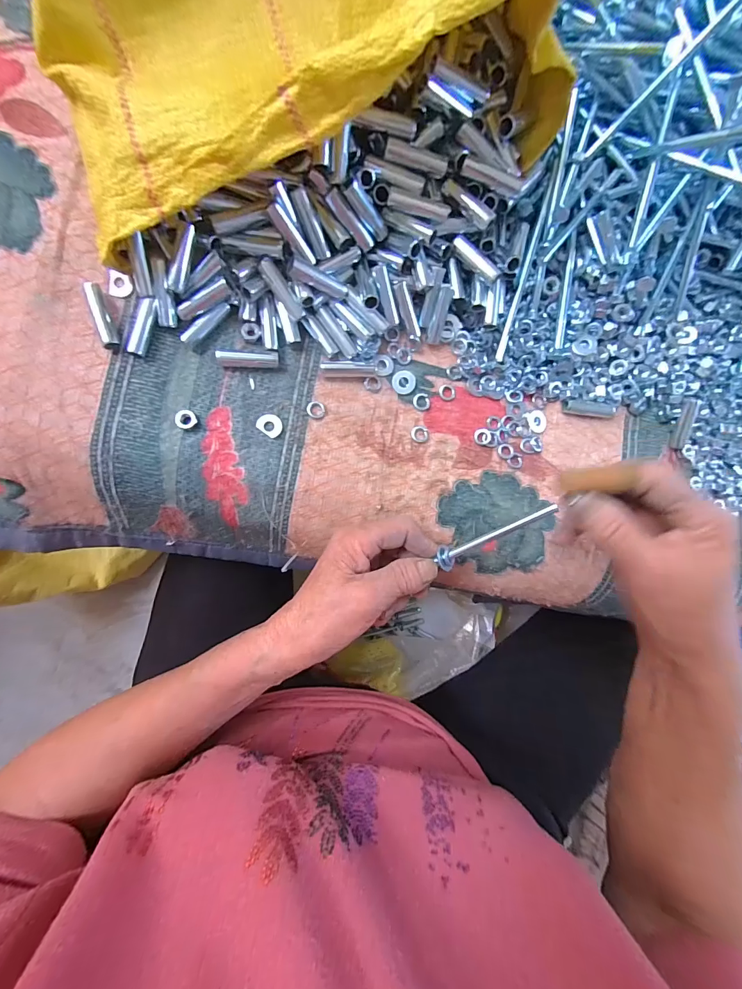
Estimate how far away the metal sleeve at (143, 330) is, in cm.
26.6
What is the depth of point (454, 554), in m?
0.25
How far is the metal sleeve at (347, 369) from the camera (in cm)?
29.5
